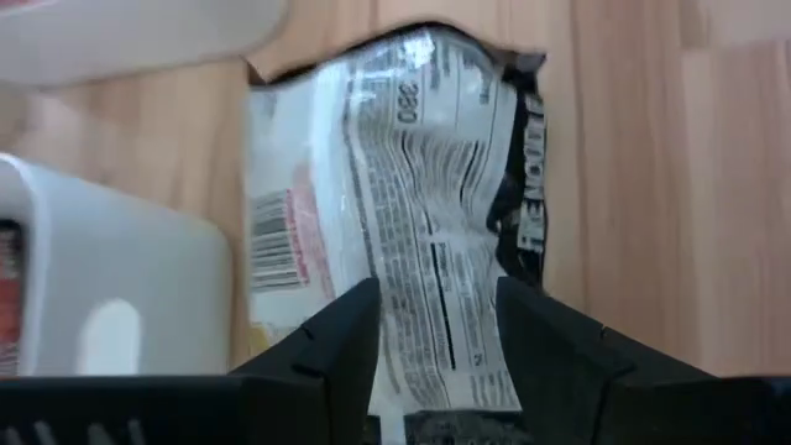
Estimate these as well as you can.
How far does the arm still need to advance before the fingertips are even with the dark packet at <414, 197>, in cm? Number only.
1.4
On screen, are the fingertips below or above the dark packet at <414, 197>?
below
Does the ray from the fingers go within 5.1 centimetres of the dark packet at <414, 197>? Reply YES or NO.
YES
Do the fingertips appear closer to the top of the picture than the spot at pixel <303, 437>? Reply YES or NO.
YES
